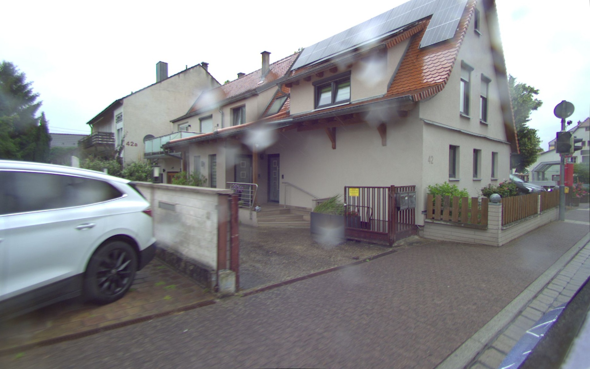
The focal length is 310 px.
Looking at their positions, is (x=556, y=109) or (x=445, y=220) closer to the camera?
(x=445, y=220)

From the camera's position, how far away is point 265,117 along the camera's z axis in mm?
14221

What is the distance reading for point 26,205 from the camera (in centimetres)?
286

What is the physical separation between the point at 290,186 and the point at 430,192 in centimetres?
515

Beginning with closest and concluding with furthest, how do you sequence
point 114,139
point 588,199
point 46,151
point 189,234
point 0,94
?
point 189,234, point 588,199, point 114,139, point 0,94, point 46,151

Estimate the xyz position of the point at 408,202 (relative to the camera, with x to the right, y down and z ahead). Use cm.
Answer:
(280, 48, 726)

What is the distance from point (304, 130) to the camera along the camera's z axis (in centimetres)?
1030

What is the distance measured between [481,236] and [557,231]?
12.1 ft

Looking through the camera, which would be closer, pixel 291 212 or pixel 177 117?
pixel 291 212

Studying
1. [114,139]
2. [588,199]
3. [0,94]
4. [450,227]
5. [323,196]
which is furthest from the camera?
[0,94]

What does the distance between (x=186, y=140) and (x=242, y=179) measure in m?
3.23

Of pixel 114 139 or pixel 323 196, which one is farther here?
pixel 114 139

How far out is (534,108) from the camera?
2241 centimetres

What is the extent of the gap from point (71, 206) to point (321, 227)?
6320mm

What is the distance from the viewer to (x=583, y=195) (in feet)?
53.3

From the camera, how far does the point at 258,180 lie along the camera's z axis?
12.4 metres

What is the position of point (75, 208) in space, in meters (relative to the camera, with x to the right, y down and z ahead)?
(-2.36, 0.29, 3.33)

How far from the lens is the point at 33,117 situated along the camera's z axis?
125 feet

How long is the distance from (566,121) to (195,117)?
18.2 meters

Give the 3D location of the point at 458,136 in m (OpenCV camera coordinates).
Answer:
(4.99, -1.29, 9.09)

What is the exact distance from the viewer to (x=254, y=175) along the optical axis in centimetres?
1231

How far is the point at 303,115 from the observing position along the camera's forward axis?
9541mm

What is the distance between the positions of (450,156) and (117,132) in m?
23.9
